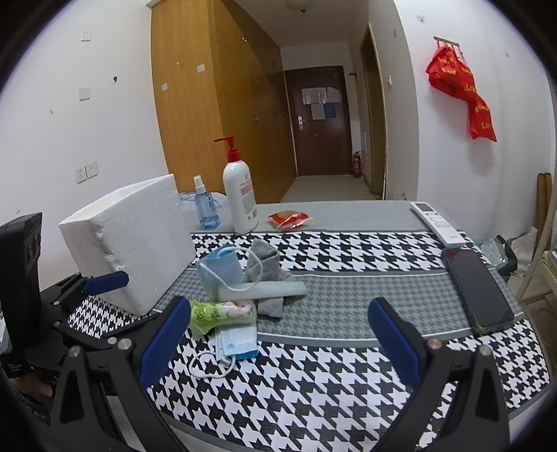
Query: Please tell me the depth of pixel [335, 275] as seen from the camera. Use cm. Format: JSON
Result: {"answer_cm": 29.0}
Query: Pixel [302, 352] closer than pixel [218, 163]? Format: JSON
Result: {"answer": true}
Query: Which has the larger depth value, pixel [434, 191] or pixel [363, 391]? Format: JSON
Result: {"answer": "pixel [434, 191]"}
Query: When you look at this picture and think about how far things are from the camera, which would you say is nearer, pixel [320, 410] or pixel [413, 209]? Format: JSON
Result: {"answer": "pixel [320, 410]"}
